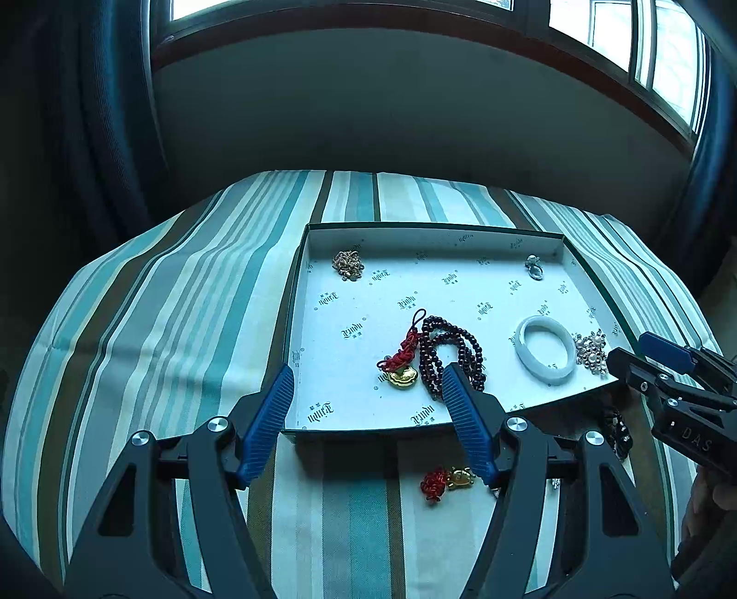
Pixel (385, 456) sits 0.17 meters from the camera.
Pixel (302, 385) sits 0.20 meters from the camera.
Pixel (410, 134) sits 0.64 meters from the camera.
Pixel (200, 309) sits 0.25 meters from the camera.
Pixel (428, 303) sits 0.26 meters from the camera.
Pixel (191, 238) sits 0.36 meters from the camera.
